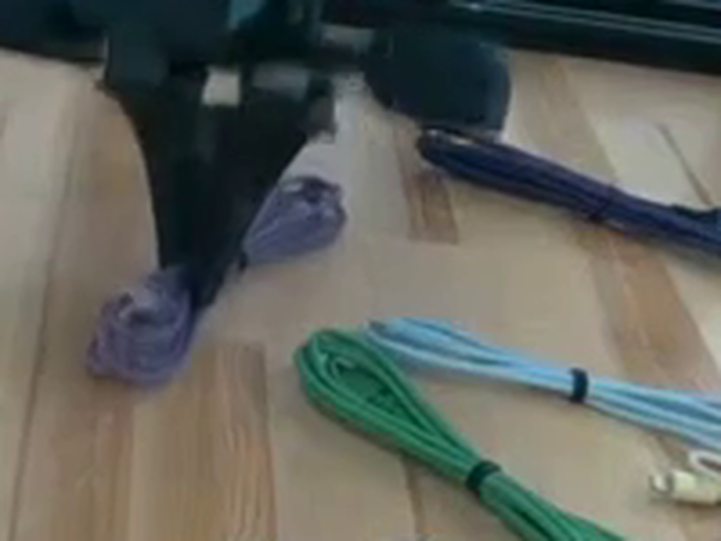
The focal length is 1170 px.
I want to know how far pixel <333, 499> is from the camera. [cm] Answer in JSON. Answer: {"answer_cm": 35.8}
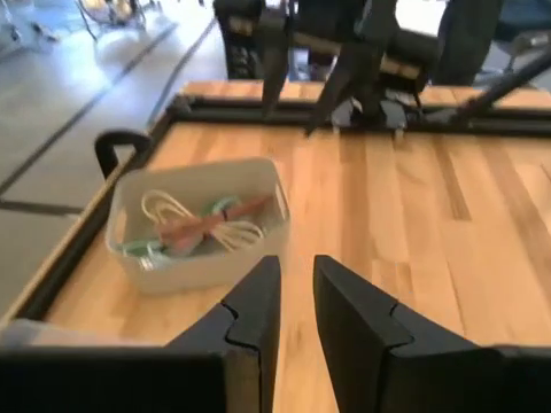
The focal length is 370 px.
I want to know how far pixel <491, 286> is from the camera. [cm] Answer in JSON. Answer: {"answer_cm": 42.0}
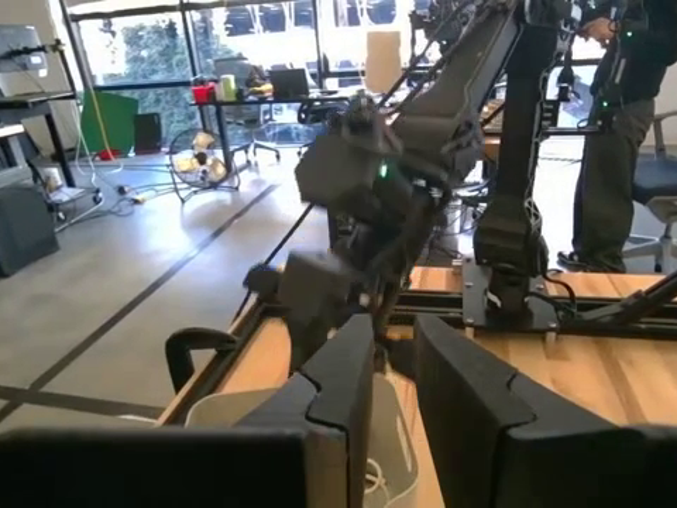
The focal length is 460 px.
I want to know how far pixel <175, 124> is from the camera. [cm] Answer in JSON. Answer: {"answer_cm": 502.3}
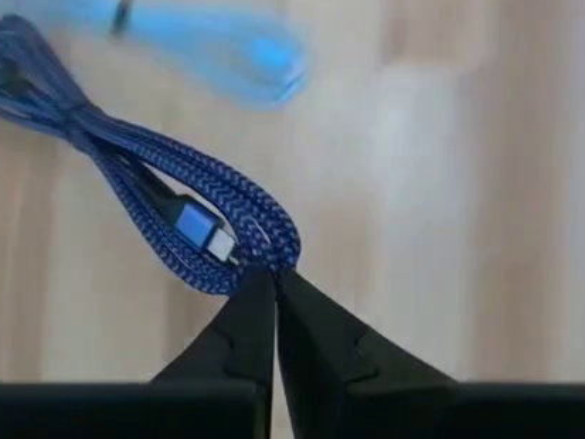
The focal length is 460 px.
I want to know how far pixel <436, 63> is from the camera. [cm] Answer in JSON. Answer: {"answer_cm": 20.6}
